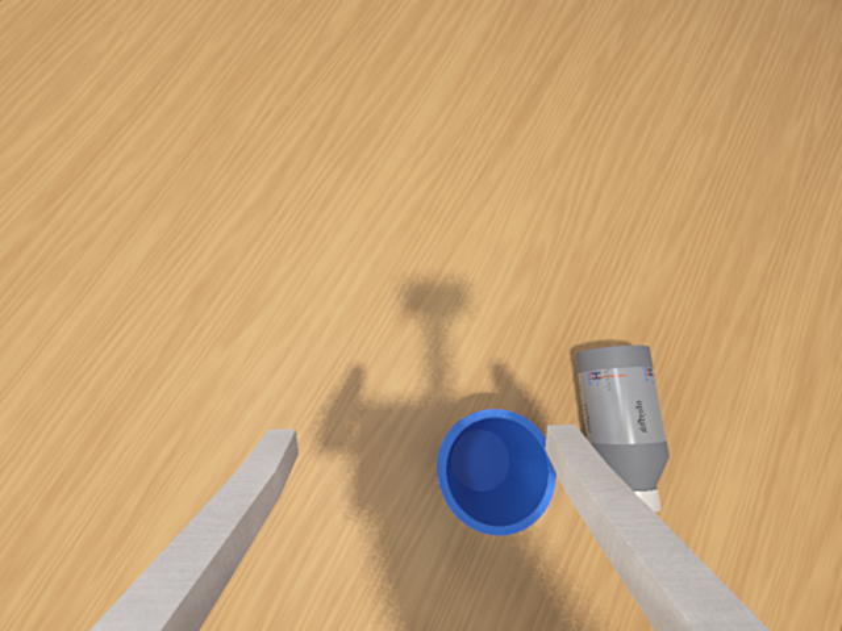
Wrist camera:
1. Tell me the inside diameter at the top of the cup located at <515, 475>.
6.3 cm
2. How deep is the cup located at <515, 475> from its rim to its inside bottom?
5.6 cm
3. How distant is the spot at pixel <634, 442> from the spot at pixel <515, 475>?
8.3 cm
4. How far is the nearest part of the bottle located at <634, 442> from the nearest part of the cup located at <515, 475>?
4.4 cm
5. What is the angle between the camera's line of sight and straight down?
14°
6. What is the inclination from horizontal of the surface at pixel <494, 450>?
0°
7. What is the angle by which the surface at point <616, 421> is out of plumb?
53°
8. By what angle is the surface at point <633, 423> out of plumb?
76°
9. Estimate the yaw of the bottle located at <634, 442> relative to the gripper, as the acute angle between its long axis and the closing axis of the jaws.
88°
